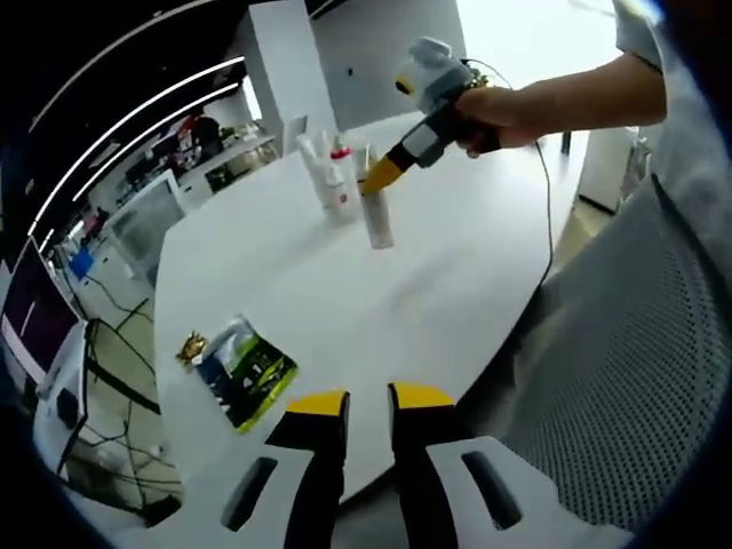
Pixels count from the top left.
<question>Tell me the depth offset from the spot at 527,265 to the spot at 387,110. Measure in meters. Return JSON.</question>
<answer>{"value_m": 2.384}</answer>
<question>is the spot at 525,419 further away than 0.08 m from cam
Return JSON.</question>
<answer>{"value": true}</answer>
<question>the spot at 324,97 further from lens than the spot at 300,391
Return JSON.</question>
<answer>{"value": true}</answer>
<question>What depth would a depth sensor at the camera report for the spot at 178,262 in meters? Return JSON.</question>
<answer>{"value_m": 0.530}</answer>
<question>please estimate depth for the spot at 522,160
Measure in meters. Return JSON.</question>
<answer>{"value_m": 0.562}</answer>
